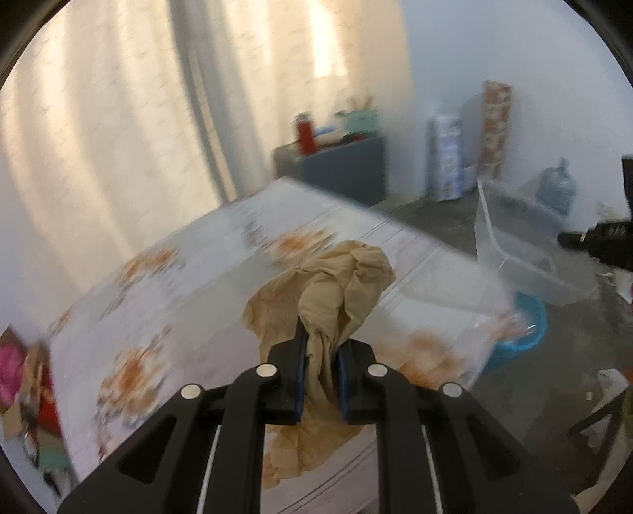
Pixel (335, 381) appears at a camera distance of 8.8 centimeters.
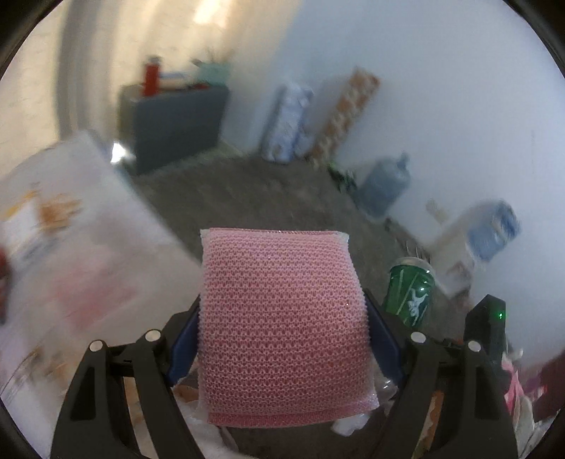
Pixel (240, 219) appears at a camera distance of 95.9 centimeters.
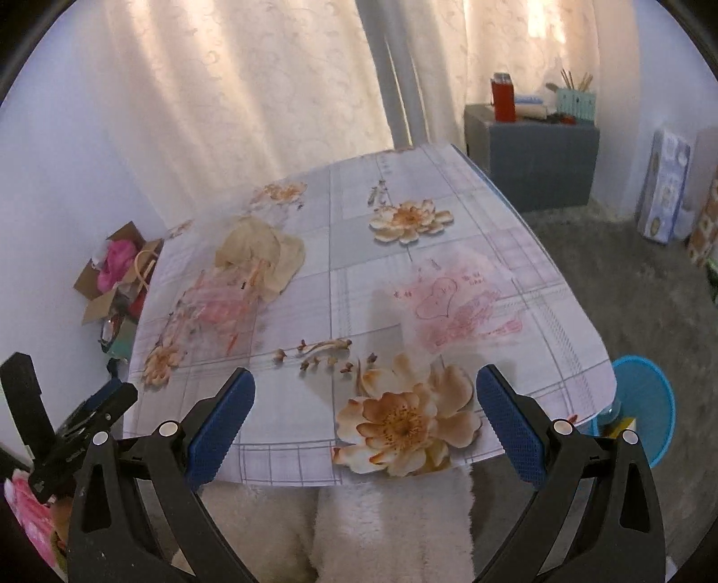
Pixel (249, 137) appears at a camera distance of 93.7 centimeters.
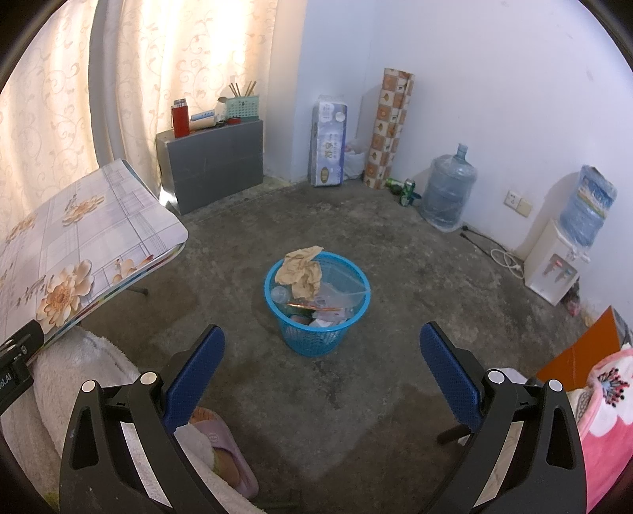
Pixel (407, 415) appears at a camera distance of 54.1 centimeters.
